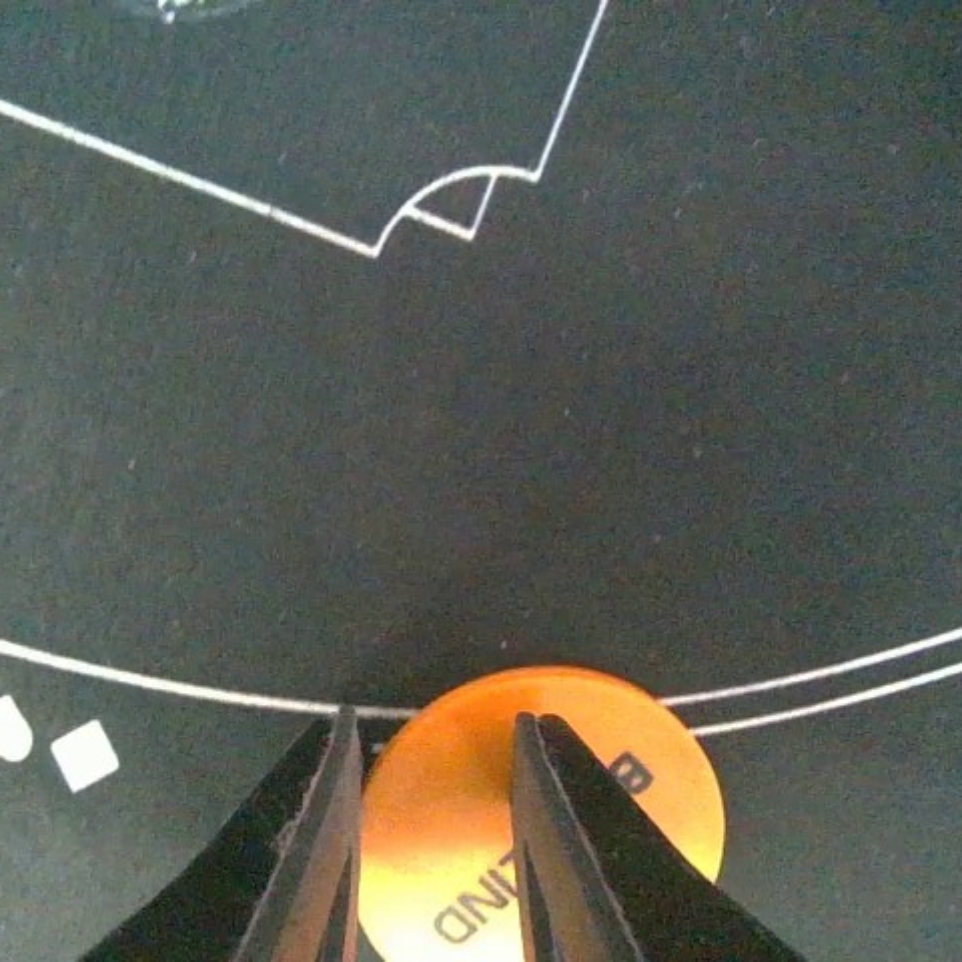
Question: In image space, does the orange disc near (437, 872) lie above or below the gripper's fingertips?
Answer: below

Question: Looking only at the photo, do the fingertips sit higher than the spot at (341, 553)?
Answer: no

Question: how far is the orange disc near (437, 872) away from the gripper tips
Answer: 1.7 centimetres

